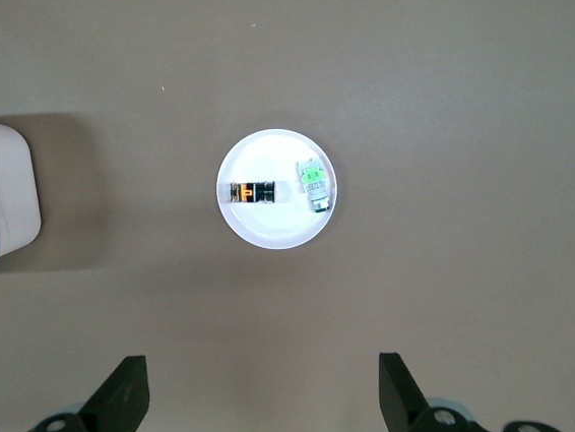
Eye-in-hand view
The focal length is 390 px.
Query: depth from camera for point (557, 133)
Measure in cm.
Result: Point (557, 133) sits about 58.3cm away.
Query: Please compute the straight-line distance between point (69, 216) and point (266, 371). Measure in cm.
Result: Best guess: 42.1cm.
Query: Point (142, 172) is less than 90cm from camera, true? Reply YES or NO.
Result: YES
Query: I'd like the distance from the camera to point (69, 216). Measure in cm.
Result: Roughly 64.8cm.
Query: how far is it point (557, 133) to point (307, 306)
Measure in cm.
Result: 46.6cm
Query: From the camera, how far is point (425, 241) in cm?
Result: 62.1cm or so.
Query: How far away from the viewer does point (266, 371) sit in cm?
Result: Approximately 67.3cm.
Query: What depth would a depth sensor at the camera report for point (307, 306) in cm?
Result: Roughly 65.0cm.
